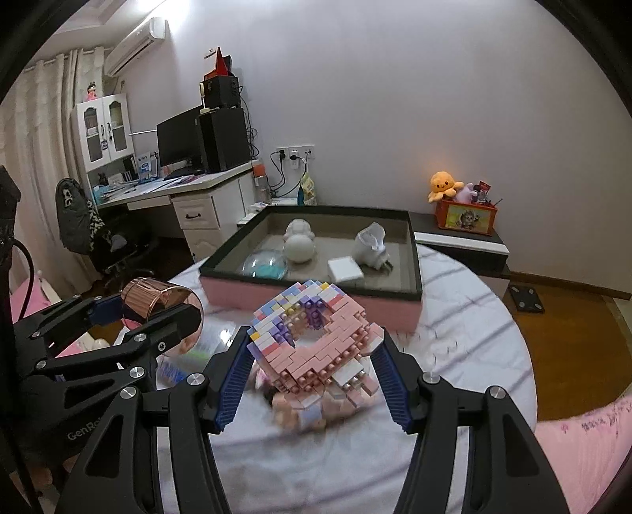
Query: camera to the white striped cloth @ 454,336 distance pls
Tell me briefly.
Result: The distance from the camera to the white striped cloth @ 454,336 is 9.0 inches.
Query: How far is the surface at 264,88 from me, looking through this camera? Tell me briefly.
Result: The surface at 264,88 appears at a camera distance of 44.7 inches.
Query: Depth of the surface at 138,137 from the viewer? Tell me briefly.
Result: The range from the camera to the surface at 138,137 is 62.4 inches.
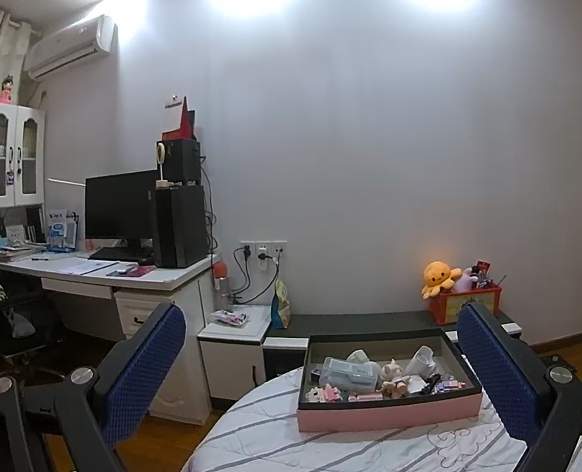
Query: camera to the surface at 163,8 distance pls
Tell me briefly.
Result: The distance from the camera to the surface at 163,8 is 62.4 inches.
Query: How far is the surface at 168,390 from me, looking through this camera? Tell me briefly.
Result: The surface at 168,390 appears at a camera distance of 50.5 inches.
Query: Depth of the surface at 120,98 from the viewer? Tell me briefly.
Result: The range from the camera to the surface at 120,98 is 66.8 inches.
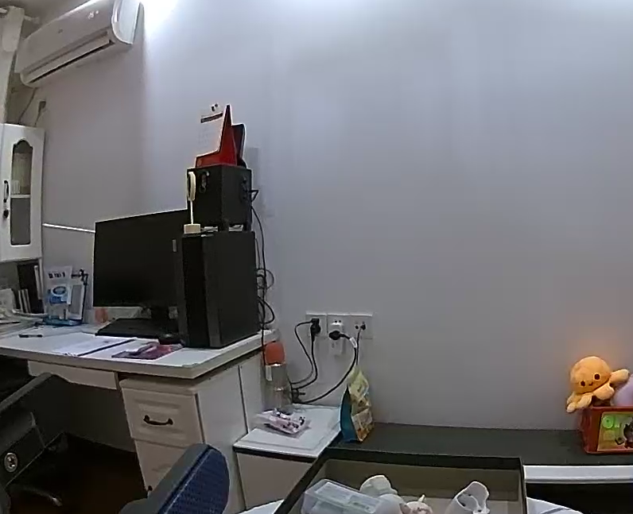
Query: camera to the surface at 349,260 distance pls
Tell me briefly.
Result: The distance from the camera to the surface at 349,260 is 65.4 inches.
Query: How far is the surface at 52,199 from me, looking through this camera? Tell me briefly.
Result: The surface at 52,199 appears at a camera distance of 90.2 inches.
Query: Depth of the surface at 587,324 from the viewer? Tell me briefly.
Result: The range from the camera to the surface at 587,324 is 53.8 inches.
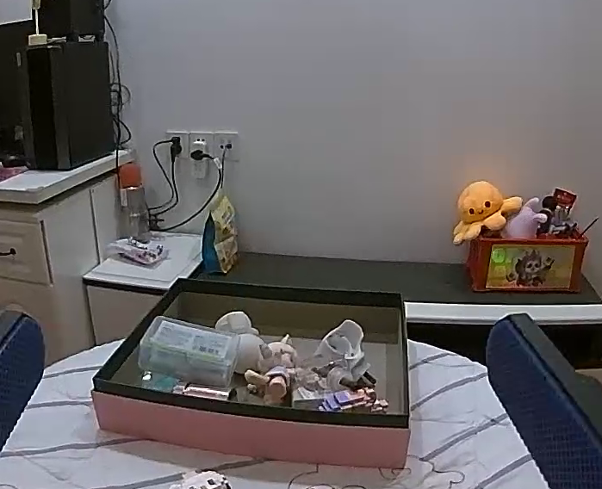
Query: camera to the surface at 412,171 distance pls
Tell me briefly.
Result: The distance from the camera to the surface at 412,171 is 60.0 inches.
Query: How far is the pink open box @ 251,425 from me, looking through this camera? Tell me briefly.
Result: The pink open box @ 251,425 appears at a camera distance of 16.5 inches.
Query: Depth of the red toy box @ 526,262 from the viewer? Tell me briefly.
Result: The range from the camera to the red toy box @ 526,262 is 52.9 inches.
